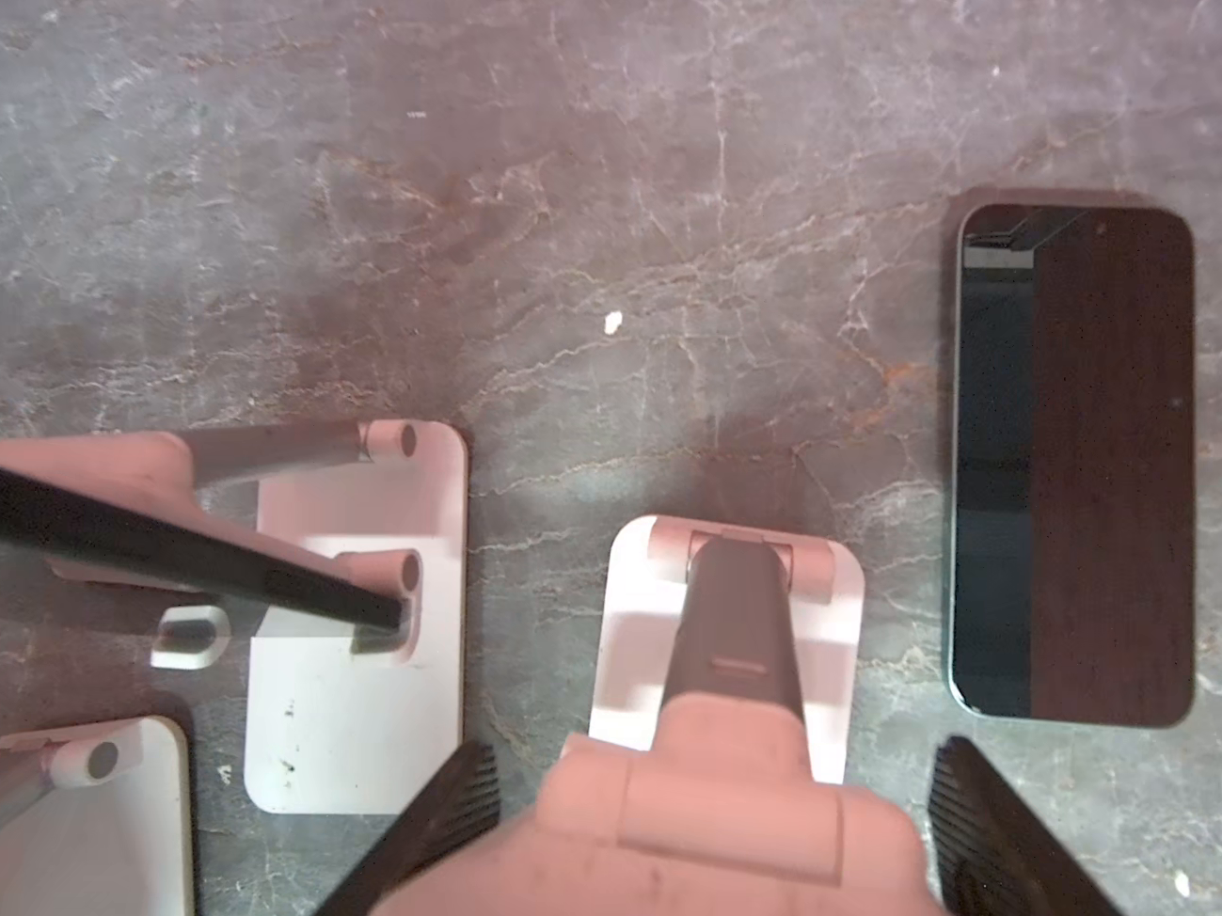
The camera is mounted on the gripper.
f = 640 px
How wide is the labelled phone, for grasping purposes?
Close to 7.0 centimetres.
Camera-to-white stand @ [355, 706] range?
Estimated at 19.3 centimetres.
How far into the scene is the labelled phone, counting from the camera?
Roughly 19.0 centimetres from the viewpoint.
